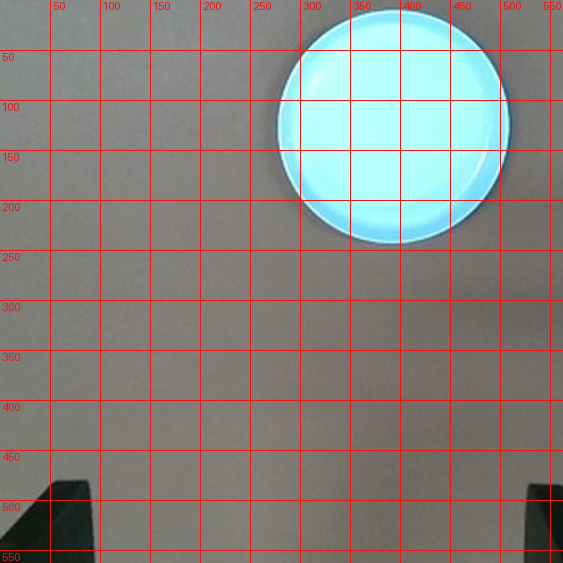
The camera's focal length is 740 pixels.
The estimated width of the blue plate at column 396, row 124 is 0.186 metres.
